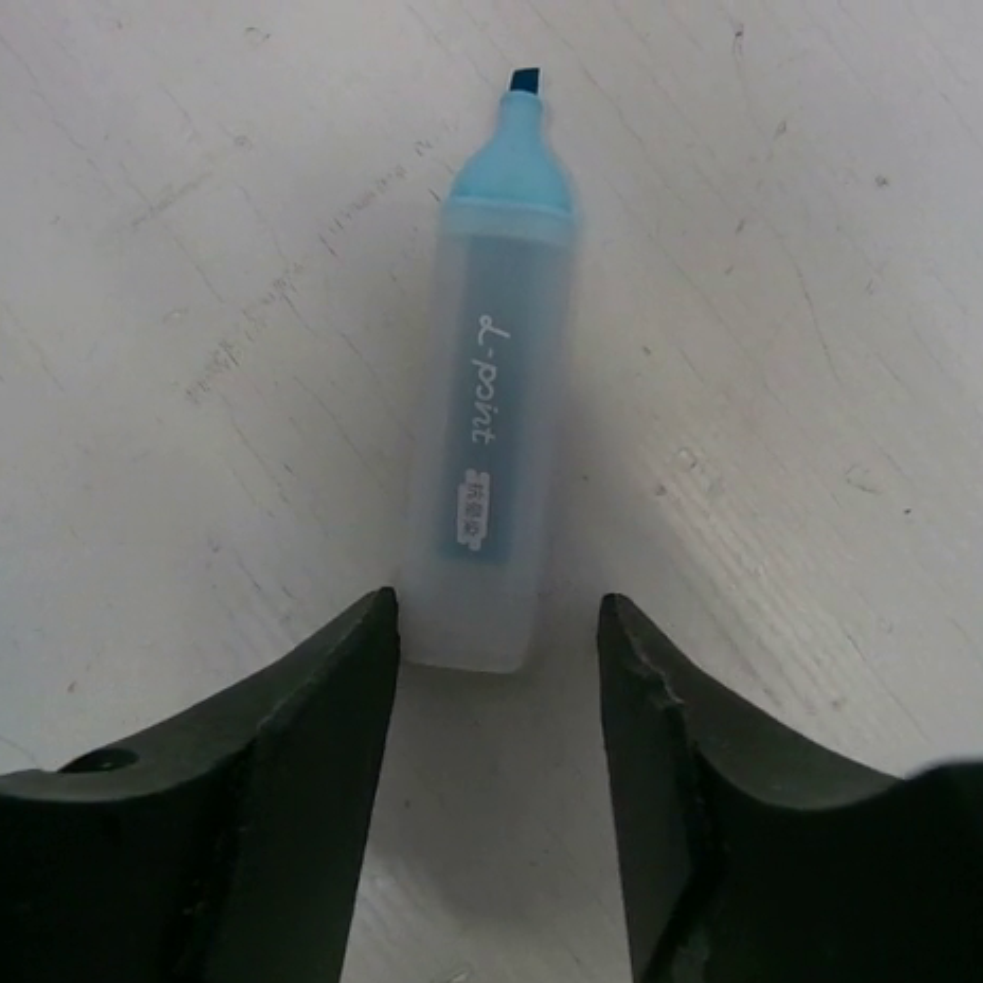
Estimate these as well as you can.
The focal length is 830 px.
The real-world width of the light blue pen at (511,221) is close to 2.2 cm.
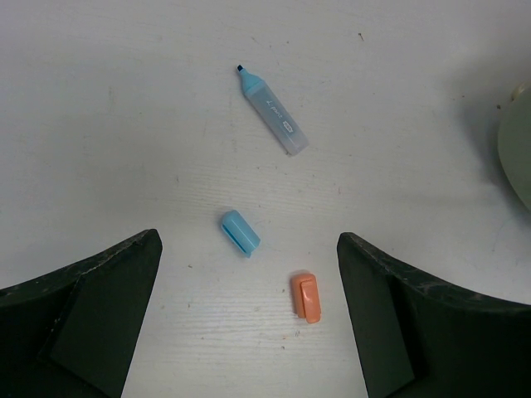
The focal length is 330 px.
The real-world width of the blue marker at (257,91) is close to 2.2 cm.
